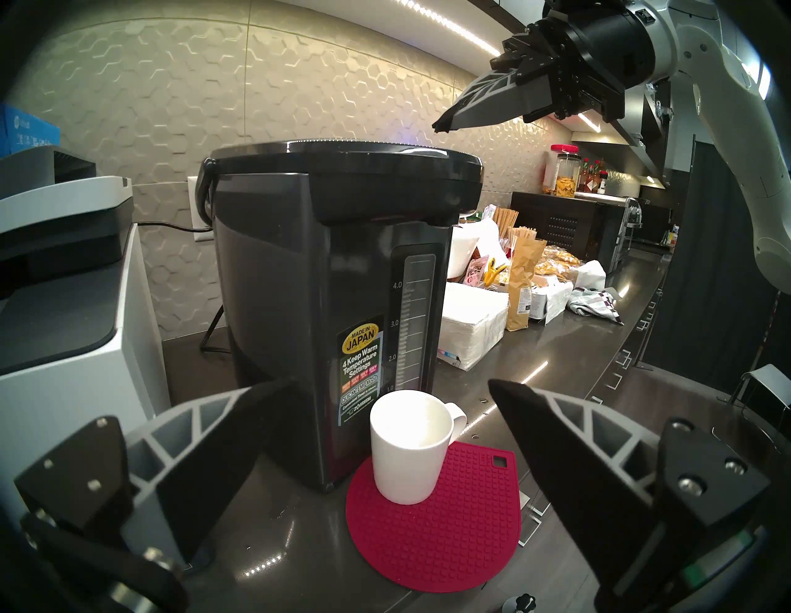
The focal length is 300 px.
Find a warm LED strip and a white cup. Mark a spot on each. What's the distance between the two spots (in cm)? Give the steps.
Warm LED strip: at (416, 7), depth ≈ 49.0 cm
White cup: at (413, 426), depth ≈ 31.5 cm
Gap across the image ≈ 71.2 cm
Depth gap = 49.0 − 31.5 = 17.5 cm
Total distance = √(gap across the image² + depth gap²) = √(71.2² + 17.5²) = 73.3 cm
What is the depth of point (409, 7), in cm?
49.4
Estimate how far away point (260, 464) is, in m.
0.325
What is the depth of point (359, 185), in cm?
19.1
